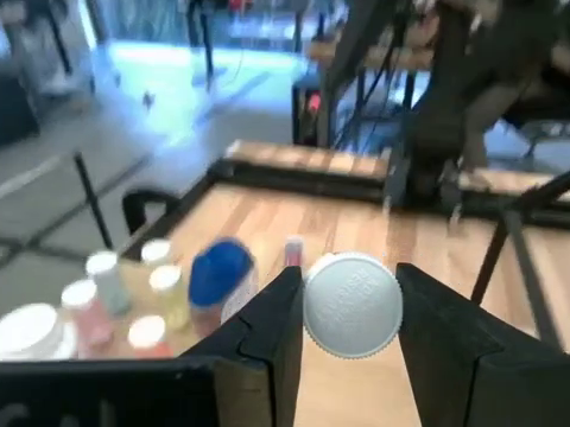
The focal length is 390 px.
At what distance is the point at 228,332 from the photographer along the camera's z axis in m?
0.07

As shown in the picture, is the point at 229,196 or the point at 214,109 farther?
the point at 214,109

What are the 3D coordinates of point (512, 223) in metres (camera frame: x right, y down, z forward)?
(0.167, 0.007, 0.270)

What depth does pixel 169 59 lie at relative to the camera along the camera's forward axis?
16.815 ft

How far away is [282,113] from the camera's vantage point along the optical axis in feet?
11.80

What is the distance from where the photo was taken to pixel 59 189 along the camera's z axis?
2.48 m

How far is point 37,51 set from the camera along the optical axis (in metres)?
3.79

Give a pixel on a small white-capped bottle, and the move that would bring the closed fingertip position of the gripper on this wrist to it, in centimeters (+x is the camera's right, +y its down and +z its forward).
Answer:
(353, 307), offset (0.0, 0.3, -1.4)

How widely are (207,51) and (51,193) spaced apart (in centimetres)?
278.8

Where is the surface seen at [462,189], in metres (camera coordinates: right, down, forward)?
(0.300, -0.041, 0.628)

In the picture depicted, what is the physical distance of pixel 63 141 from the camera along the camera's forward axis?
3.13 meters

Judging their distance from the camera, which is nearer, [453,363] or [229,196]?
[453,363]

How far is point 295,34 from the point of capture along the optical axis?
426.0cm

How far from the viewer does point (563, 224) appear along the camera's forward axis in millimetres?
558

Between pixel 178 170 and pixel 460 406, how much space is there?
2.73 m

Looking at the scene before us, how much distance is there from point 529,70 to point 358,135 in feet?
8.71

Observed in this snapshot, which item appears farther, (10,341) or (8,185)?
(8,185)

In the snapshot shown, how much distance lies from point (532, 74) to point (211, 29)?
4.79 metres
